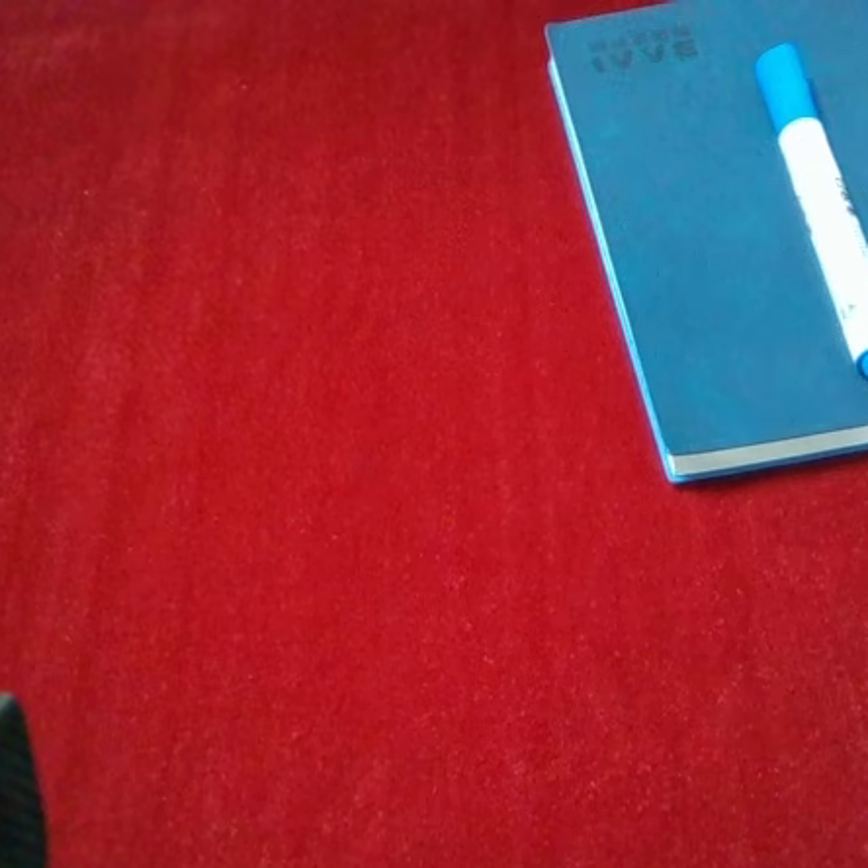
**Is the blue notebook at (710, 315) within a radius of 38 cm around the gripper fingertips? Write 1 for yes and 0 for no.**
1

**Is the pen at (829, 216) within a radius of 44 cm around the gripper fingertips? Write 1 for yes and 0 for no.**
1

